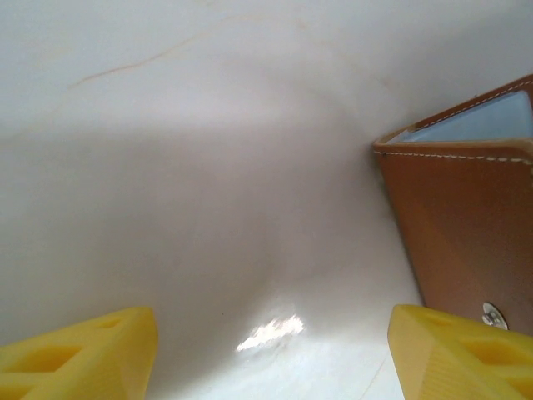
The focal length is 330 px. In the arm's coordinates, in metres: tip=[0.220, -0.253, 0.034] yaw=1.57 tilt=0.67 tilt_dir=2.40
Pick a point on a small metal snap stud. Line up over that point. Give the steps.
Small metal snap stud: pixel (493, 316)
Spot straight below the gripper: (243, 303)
Gap right in the image ≈ 0.058 m
Gap up in the image ≈ 0.000 m
Image right, in the arm's axes = (cos(yaw), sin(yaw)) = (cos(1.57), sin(1.57)) = (0.001, 1.000)
Image up, in the arm's axes = (-sin(yaw), cos(yaw)) = (-1.000, 0.001)
Move = gap right * image right + gap up * image up = 0.058 * (0.001, 1.000) + 0.000 * (-1.000, 0.001) = (0.000, 0.058) m
New position = tip + move = (0.220, -0.253) + (0.000, 0.058) = (0.220, -0.195) m
Distance to move = sqrt(0.000^2 + 0.058^2) = 0.058 m
Already lined up (within 0.02 m)? 0.058 >= 0.02, so no
